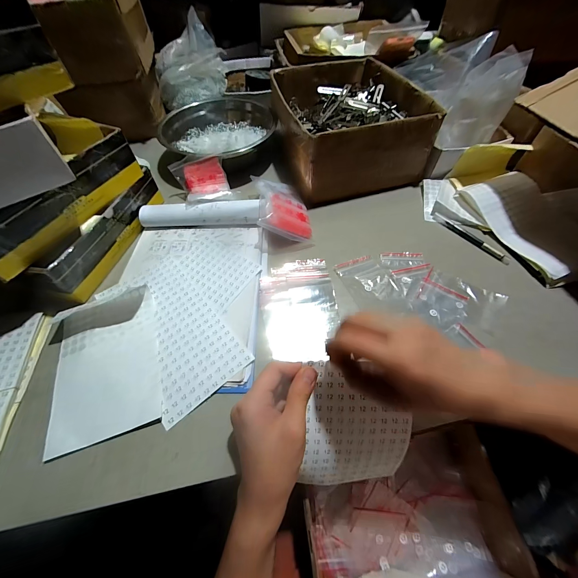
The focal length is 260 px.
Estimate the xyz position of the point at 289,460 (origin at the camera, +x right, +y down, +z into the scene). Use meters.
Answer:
(0.000, 0.148, 0.228)

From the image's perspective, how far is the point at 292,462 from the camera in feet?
0.748

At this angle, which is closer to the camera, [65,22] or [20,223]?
[20,223]

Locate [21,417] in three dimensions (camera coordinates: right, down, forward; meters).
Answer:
(-0.309, 0.148, 0.305)

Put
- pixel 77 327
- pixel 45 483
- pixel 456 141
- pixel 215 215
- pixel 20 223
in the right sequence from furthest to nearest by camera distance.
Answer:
pixel 456 141
pixel 215 215
pixel 77 327
pixel 20 223
pixel 45 483

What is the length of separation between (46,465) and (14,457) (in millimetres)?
40

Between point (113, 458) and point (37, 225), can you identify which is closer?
point (113, 458)

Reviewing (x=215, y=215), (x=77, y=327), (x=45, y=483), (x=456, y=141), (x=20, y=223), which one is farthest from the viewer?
(x=456, y=141)

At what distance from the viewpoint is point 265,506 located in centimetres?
22.5

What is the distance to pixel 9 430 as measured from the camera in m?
0.296

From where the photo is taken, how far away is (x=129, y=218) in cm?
44.2

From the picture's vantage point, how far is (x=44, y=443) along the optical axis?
11.29 inches

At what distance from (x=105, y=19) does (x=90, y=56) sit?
7.1 cm

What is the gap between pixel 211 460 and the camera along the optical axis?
28.4 cm

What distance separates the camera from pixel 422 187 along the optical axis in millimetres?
511

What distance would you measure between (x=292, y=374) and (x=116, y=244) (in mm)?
363

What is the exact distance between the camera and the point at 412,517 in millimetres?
340

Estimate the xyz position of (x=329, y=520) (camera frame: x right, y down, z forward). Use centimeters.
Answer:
(5.4, 30.4, 34.7)

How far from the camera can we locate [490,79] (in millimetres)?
442

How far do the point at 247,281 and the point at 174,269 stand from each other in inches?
4.71

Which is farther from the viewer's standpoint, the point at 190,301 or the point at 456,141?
the point at 456,141

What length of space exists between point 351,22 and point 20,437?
3.596ft

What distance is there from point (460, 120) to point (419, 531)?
25.87 inches
